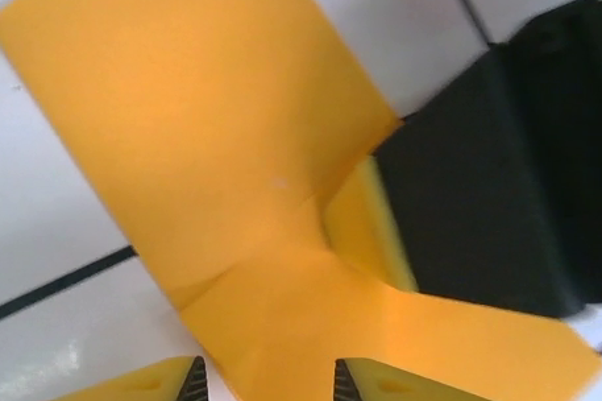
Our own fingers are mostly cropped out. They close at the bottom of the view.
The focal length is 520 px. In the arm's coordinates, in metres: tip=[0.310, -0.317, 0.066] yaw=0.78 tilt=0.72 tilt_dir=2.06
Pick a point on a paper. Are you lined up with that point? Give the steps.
Paper: pixel (196, 83)
Going straight down, the gripper lands at: (221, 355)
Gap right in the picture ≈ -0.010 m
Gap up in the picture ≈ 0.081 m
Picture right, in the arm's axes = (cos(yaw), sin(yaw)) = (cos(0.78), sin(0.78)) = (0.711, 0.703)
Picture up, in the arm's axes = (-sin(yaw), cos(yaw)) = (-0.703, 0.711)
Move = gap right × picture right + gap up × picture up = -0.010 × (0.711, 0.703) + 0.081 × (-0.703, 0.711) = (-0.064, 0.051) m
New position = tip + move = (0.310, -0.317) + (-0.064, 0.051) = (0.246, -0.266) m
Distance to move = √((-0.064)² + 0.051²) = 0.082 m
Lined up (within 0.02 m)? 0.082 ≥ 0.02, so no
